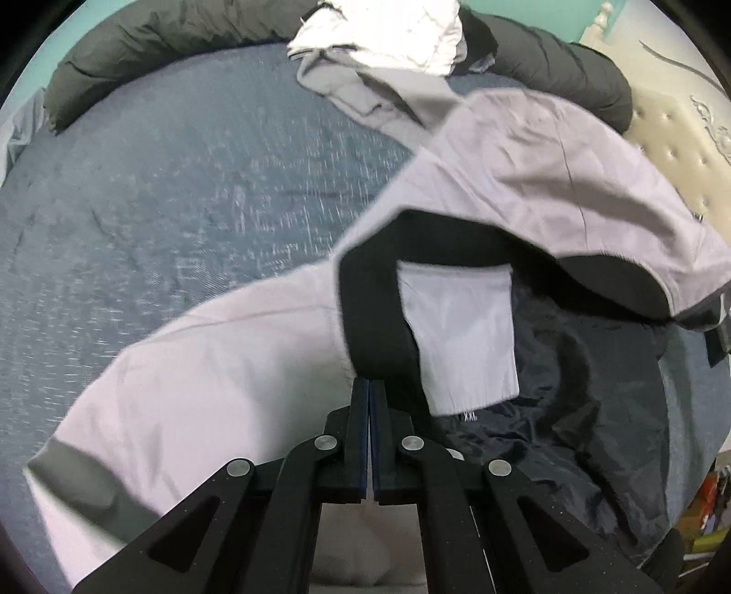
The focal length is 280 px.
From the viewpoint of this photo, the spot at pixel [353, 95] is 28 cm away.
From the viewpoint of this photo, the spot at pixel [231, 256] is 19 cm away.
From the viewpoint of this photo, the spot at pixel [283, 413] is 16 cm away.
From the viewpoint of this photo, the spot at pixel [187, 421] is 14 cm away.
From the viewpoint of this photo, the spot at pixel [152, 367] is 15 cm away.
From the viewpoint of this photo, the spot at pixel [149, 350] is 15 cm away.
